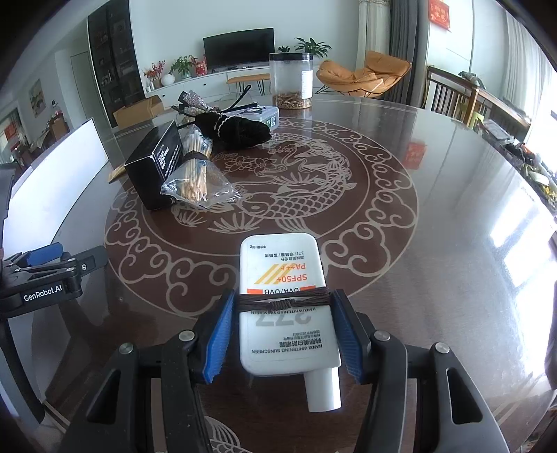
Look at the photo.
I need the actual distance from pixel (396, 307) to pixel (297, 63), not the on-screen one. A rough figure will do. 38 cm.
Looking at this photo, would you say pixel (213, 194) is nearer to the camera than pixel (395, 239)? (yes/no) No.
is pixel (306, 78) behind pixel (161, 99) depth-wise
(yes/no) No.
